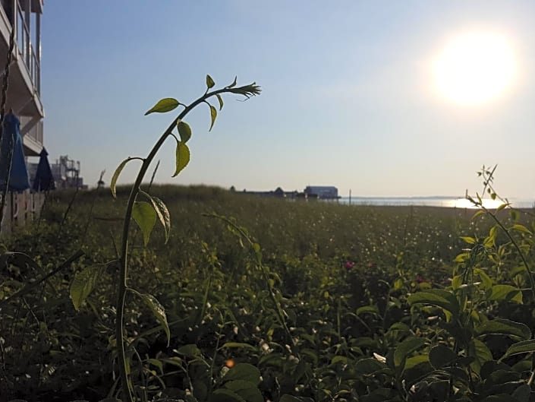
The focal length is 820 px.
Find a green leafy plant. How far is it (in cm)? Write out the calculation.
Pixel: (156, 205)
Endpoints: (124, 397), (209, 75)
Size in the image = √((209 − 124)² + (397 − 75)²) = 333 px
Physical size ≈ 46.7 cm
Distance from the camera = focal length × physical size ÷ size in the image = 820 × 46.7 ÷ 333 = 115.0 cm
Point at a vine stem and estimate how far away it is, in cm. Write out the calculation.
Pixel: (129, 219)
Endpoints: (124, 399), (206, 91)
Size in the image = √((206 − 124)² + (399 − 91)²) = 319 px
Physical size ≈ 45.2 cm
Distance from the camera = focal length × physical size ÷ size in the image = 820 × 45.2 ÷ 319 = 116.2 cm
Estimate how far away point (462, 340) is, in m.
1.549
